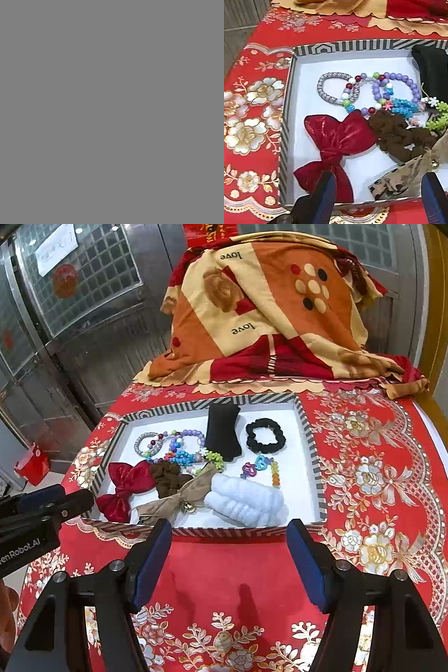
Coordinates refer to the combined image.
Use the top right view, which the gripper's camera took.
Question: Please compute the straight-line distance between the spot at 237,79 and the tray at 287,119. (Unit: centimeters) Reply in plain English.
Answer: 14.2 centimetres

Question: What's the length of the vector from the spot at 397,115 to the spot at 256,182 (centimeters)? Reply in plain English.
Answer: That's roughly 18.9 centimetres.

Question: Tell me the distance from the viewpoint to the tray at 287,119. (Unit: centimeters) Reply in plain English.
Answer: Approximately 27.0 centimetres.

